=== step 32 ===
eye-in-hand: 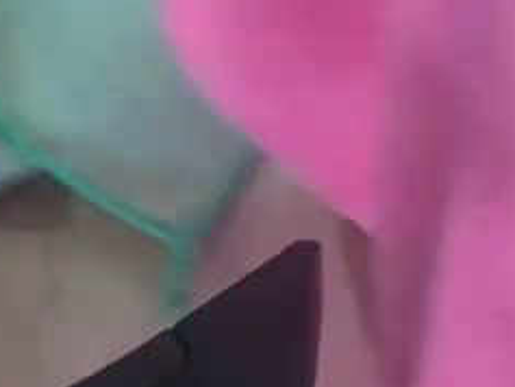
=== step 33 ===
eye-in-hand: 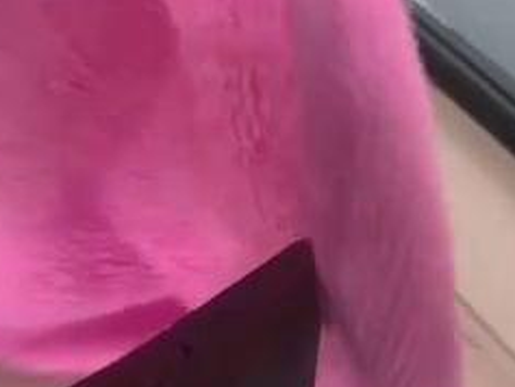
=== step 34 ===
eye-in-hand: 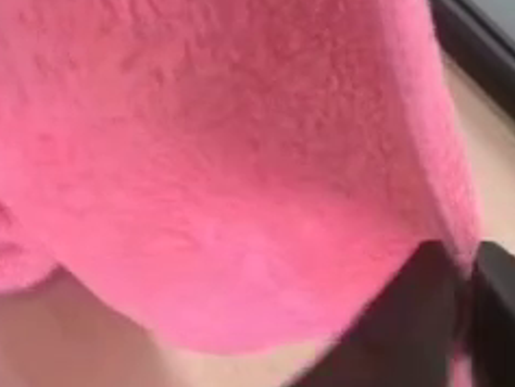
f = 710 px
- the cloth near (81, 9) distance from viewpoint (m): 0.137
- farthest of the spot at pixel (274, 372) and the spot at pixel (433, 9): spot at pixel (433, 9)
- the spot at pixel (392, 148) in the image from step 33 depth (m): 0.092
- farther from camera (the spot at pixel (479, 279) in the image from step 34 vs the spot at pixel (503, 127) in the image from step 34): spot at pixel (503, 127) in the image from step 34
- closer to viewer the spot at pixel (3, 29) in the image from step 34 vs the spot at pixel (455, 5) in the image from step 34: spot at pixel (3, 29) in the image from step 34
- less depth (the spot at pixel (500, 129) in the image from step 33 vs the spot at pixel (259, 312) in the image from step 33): spot at pixel (259, 312) in the image from step 33
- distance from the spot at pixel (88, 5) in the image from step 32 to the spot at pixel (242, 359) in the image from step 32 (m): 0.225
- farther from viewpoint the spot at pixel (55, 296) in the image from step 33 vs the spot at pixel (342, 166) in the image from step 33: spot at pixel (55, 296) in the image from step 33
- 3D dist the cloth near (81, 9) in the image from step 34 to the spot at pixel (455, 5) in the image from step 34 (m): 0.237
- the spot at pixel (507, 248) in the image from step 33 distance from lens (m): 0.308
